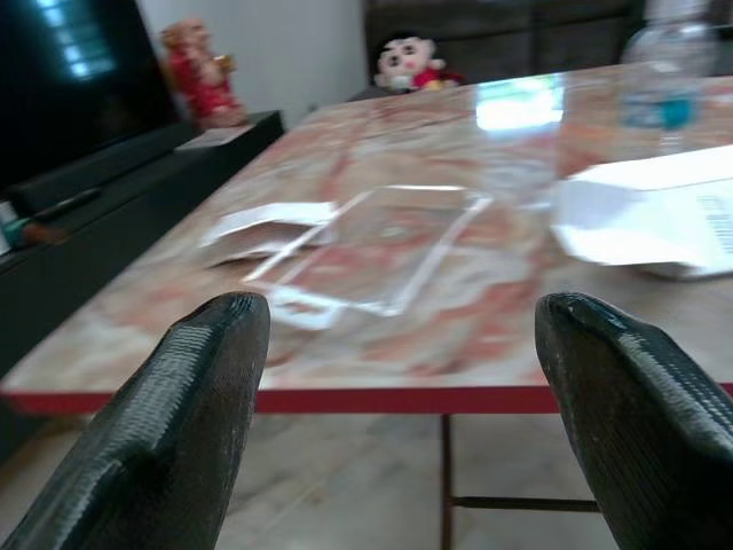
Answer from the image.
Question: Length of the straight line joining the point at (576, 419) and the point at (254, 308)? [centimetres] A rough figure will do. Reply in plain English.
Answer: It's about 7 cm.

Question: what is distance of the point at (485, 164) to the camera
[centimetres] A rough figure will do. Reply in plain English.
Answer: Approximately 57 cm.

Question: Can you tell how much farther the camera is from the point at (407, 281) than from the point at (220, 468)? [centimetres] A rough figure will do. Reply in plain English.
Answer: I'd say 26 cm.

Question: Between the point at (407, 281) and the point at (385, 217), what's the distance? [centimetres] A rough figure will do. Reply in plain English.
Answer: It's about 13 cm.

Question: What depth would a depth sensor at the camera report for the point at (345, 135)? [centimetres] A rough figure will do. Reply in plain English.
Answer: It's about 83 cm away.

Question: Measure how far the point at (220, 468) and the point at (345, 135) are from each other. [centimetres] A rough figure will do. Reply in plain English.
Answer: 81 cm or so.

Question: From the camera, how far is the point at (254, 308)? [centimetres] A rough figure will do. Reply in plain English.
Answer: I'd estimate 9 cm.

